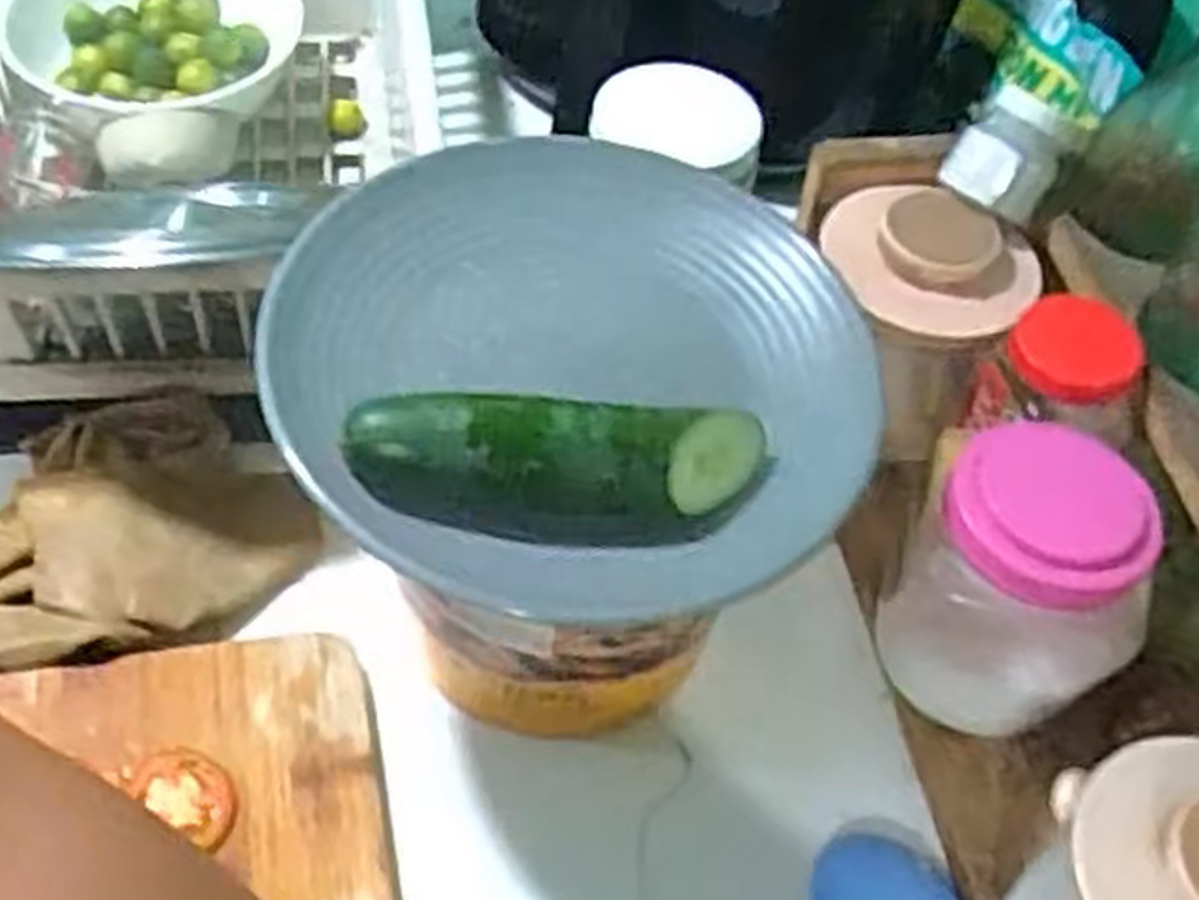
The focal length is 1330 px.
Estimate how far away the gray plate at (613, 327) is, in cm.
53.5
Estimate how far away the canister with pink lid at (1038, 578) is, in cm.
57.3
